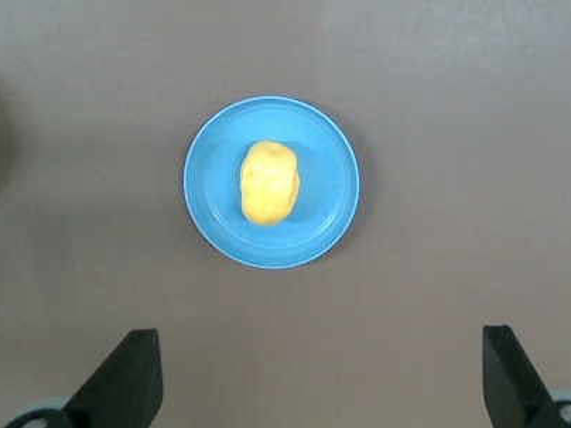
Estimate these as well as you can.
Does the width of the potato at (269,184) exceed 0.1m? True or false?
False.
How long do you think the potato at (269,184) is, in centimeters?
9
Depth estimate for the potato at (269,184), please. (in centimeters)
58
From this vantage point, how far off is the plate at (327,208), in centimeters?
64
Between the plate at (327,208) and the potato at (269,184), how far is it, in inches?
3
